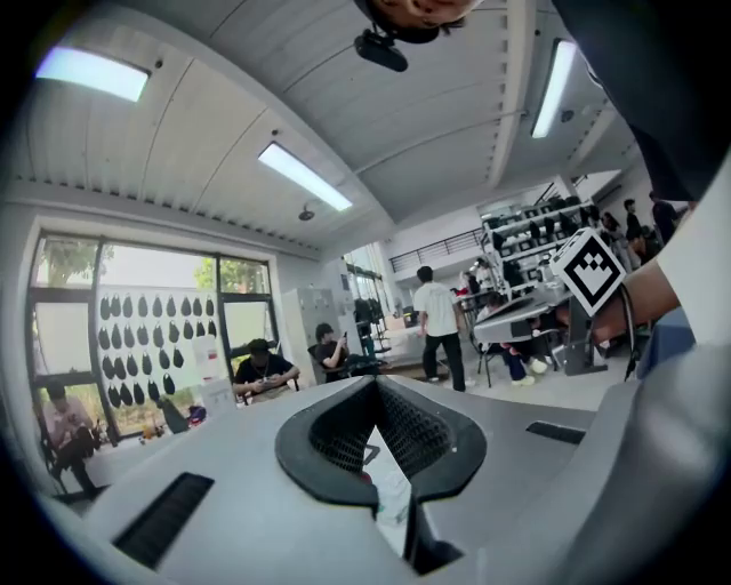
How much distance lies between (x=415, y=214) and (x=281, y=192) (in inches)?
91.15

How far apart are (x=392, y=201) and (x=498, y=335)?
3187 millimetres

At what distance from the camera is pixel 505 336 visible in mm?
180

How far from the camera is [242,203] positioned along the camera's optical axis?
1.680 metres

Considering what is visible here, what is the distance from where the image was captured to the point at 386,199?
277.8 cm

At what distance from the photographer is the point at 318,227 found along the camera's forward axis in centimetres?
286.5

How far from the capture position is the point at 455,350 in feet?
5.712

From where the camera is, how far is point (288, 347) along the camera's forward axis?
249.6 centimetres

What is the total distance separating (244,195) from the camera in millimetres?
1593

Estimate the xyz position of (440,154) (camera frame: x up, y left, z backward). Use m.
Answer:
(1.965, -0.996, -1.992)

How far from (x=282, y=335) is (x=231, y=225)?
1799 mm

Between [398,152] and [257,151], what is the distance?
1598 millimetres

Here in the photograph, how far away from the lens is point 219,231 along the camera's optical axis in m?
1.755

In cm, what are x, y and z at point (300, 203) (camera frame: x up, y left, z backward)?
(121.7, 96.7, -214.5)

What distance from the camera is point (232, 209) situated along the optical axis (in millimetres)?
1674

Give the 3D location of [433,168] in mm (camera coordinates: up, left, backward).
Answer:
(1915, -973, -2260)

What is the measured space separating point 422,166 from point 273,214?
225.0cm
